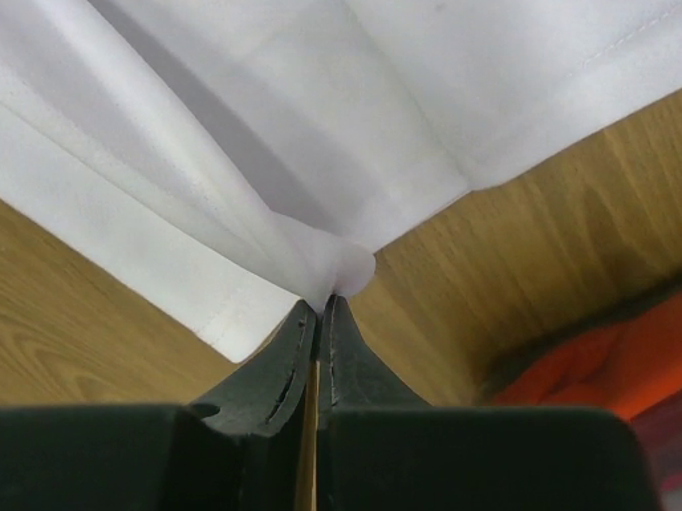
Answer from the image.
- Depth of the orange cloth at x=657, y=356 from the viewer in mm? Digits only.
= 170
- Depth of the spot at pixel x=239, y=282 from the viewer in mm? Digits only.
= 189
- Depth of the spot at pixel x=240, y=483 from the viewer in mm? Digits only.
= 51
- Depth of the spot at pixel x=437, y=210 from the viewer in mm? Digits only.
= 179
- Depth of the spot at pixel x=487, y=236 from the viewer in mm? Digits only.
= 186
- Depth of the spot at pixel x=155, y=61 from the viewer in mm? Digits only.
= 147
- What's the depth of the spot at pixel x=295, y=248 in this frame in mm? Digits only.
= 149
